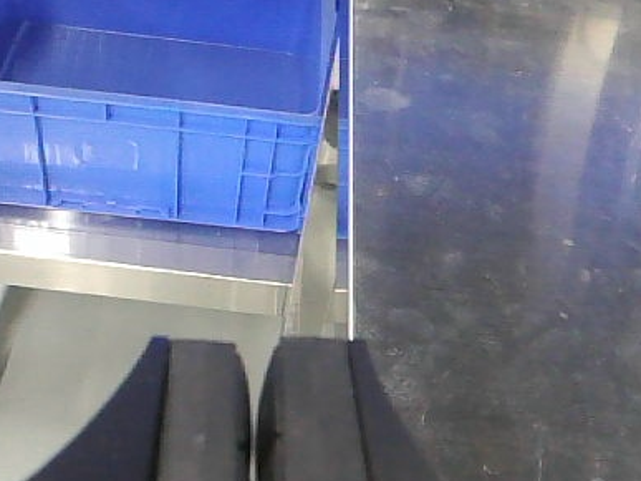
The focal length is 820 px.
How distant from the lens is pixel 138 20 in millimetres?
1019

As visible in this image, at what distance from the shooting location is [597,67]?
1.510ft

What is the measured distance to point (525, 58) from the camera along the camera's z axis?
456 millimetres

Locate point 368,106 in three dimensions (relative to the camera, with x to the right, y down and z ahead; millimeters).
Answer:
(24, -67, 415)

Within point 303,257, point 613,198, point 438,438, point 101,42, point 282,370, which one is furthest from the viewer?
point 101,42

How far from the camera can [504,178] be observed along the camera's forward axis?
0.394 meters

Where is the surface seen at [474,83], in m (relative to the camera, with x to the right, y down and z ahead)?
(0.080, -0.082, 0.436)

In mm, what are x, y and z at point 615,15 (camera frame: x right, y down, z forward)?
(169, -131, 496)

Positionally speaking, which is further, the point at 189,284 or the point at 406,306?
the point at 189,284

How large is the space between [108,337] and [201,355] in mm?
1127

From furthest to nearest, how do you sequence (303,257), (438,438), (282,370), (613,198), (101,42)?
(101,42) → (303,257) → (613,198) → (438,438) → (282,370)

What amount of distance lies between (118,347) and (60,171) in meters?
0.448

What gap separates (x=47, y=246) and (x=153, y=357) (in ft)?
2.422

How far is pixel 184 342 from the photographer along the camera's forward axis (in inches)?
4.31

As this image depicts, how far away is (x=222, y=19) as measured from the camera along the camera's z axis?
1.016 metres

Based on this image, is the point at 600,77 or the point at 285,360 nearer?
the point at 285,360

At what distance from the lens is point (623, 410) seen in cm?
32.7

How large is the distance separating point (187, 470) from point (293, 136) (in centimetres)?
68.4

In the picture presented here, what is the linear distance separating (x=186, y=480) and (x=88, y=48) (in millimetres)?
996

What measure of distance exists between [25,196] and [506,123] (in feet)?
1.843

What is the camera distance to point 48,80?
0.959 meters

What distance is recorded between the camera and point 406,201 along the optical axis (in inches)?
14.83

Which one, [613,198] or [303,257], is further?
[303,257]
